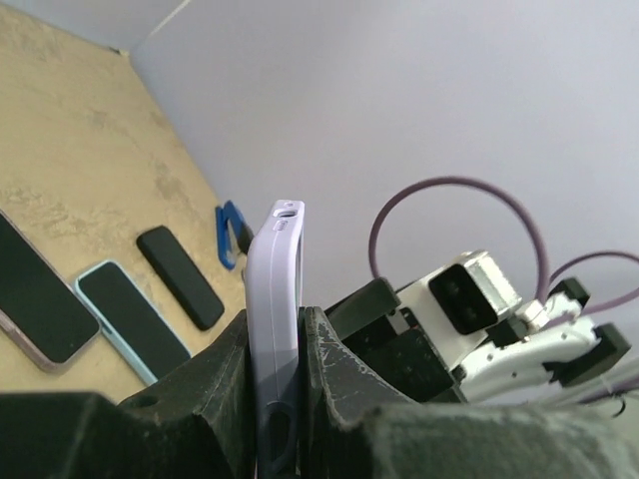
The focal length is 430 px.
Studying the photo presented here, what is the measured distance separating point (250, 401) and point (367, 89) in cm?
75.9

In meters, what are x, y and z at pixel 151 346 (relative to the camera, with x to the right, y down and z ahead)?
(-0.175, 0.112, 0.439)

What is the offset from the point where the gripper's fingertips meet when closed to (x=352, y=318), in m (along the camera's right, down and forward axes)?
(0.032, 0.021, 0.111)

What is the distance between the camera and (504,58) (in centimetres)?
73.5

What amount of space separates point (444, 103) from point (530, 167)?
0.609ft

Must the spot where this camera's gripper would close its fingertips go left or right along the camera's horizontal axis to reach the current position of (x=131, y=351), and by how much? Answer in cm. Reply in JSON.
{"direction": "left", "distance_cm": 17.2}

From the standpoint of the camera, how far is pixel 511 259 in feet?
2.565

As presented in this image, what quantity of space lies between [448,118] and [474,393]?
1.568 ft

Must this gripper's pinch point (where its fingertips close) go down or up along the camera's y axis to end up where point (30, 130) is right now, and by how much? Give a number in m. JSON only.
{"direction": "up", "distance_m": 0.150}

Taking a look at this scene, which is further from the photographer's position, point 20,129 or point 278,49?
point 278,49

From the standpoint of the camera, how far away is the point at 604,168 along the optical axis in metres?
0.732

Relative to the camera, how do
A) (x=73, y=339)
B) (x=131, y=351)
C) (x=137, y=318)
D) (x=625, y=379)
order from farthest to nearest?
1. (x=625, y=379)
2. (x=137, y=318)
3. (x=131, y=351)
4. (x=73, y=339)

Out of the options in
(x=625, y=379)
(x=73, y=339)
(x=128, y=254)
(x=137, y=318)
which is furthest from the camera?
(x=625, y=379)

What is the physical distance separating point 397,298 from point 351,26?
65.9 centimetres

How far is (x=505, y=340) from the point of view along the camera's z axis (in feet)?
0.853

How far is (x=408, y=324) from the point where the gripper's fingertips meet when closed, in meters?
0.154

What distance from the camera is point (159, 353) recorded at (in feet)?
1.453

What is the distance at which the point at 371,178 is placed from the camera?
2.650 feet

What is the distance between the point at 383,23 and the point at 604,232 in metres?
0.528

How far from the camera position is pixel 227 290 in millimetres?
670

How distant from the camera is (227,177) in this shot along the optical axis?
2.825 feet

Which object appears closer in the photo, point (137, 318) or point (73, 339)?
point (73, 339)

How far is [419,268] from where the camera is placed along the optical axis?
0.816m

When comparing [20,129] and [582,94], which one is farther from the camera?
[582,94]

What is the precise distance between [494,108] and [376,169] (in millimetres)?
225

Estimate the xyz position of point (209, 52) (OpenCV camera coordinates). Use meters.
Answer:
(-0.216, -0.366, 0.833)

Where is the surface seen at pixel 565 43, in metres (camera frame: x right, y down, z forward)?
(0.404, -0.322, 0.714)
